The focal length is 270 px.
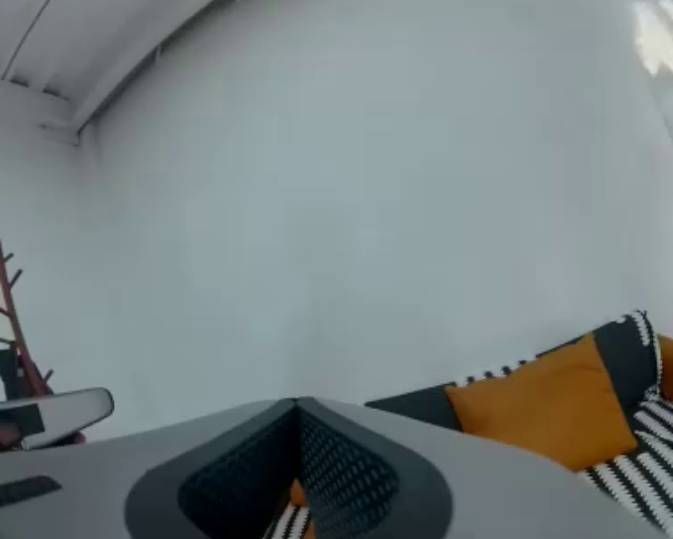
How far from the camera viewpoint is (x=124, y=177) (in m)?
1.215

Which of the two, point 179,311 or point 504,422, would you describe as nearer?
point 504,422

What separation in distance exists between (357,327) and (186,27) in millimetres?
1780

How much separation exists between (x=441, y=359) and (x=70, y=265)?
1.786 metres

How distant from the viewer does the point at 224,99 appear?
101.4 cm

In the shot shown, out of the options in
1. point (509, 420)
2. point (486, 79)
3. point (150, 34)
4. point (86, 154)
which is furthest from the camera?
point (86, 154)

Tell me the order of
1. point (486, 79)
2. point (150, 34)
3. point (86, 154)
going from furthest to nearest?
point (86, 154) > point (150, 34) > point (486, 79)

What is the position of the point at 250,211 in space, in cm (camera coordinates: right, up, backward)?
(-34.1, 23.3, -102.8)

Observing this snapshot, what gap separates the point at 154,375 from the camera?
1263 mm

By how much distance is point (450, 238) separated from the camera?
85.7 centimetres

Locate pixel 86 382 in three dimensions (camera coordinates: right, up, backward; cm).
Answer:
(-126.2, -60.1, -98.7)

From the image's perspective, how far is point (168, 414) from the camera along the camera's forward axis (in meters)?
1.265

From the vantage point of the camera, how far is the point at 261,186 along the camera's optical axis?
3.298ft

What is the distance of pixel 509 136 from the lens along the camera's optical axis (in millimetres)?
771

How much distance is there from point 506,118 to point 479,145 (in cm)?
14.0

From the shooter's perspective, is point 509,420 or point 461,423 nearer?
point 509,420

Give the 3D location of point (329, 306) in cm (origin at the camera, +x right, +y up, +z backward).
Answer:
(-2.5, -13.4, -98.0)

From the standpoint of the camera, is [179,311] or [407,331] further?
[179,311]

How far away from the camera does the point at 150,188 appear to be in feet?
3.805

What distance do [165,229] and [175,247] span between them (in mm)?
116

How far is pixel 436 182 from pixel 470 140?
188 millimetres

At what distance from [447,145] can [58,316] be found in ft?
6.103

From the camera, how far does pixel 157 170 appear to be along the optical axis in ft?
3.743
